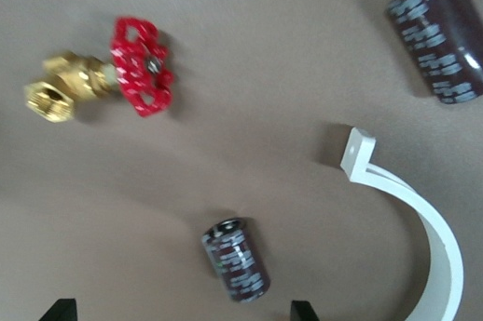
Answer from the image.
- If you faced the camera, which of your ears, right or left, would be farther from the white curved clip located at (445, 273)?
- Right.
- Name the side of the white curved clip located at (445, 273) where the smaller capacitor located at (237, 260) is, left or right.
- Left.
